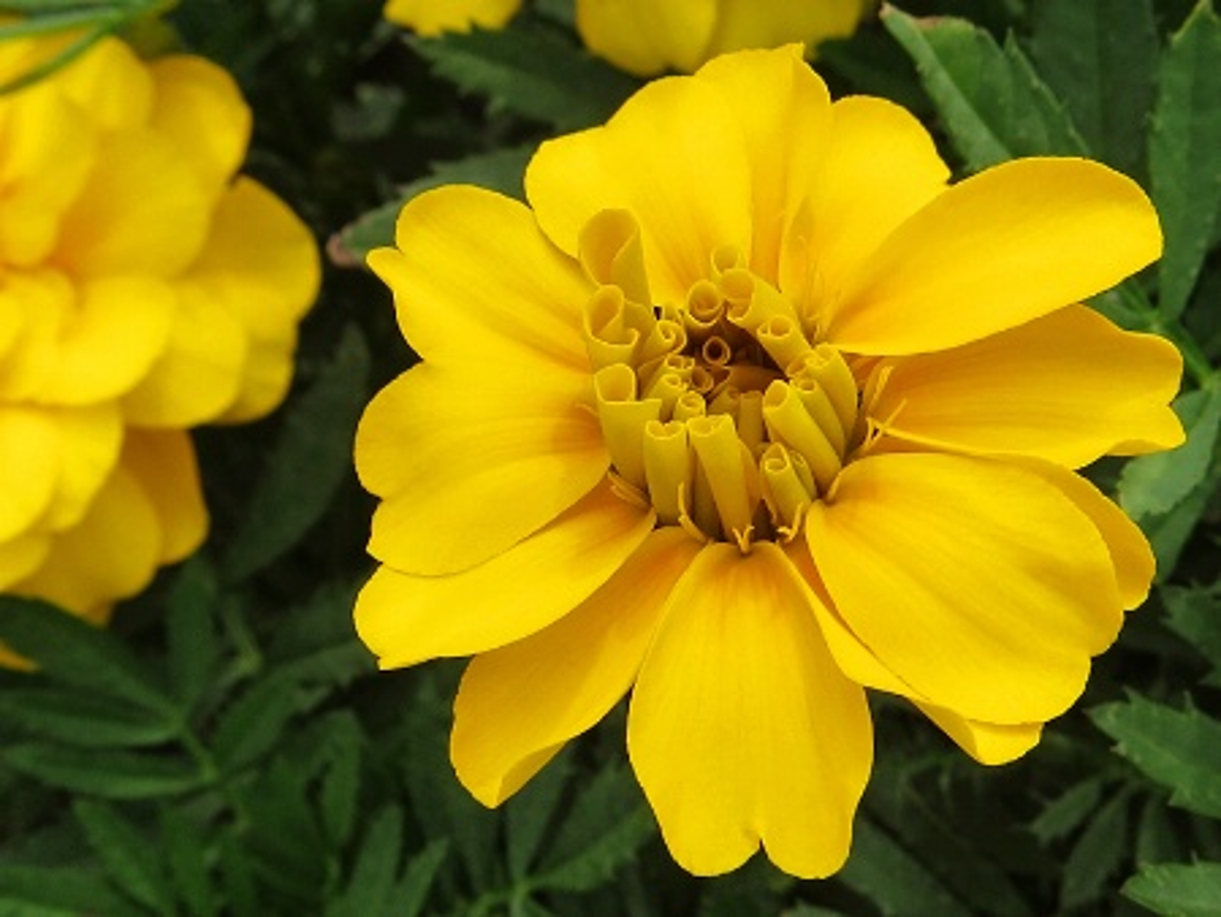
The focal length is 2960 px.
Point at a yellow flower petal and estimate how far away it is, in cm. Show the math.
Location: (747, 723)
Edges: (720, 543), (780, 866)
Span in pixels = √((780 - 720)² + (866 - 543)²) = 329 px
Physical span ≈ 1.7 cm
Depth = focal length · physical span / span in pixels = 2960 · 1.7 / 329 = 15.3 cm
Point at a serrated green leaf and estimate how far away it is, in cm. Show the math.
Location: (305, 462)
Edges: (242, 579), (364, 343)
Span in pixels = √((364 - 242)² + (579 - 343)²) = 266 px
Physical span ≈ 2.0 cm
Depth = focal length · physical span / span in pixels = 2960 · 2.0 / 266 = 22.3 cm
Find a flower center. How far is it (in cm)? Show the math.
Location: (714, 394)
Edges: (584, 229), (804, 514)
Span in pixels = √((804 - 584)² + (514 - 229)²) = 360 px
Physical span ≈ 1.9 cm
Depth = focal length · physical span / span in pixels = 2960 · 1.9 / 360 = 15.6 cm
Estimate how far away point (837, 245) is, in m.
0.17
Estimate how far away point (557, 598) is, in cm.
15.6
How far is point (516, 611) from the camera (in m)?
0.16
